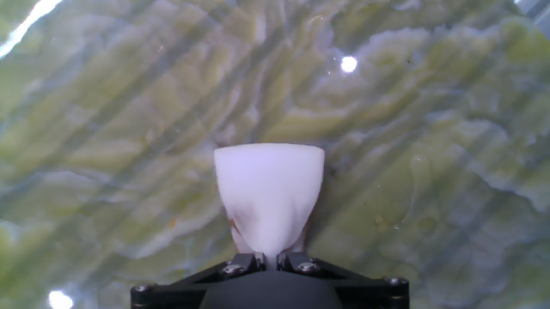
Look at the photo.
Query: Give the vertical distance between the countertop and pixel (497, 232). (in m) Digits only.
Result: 0.000
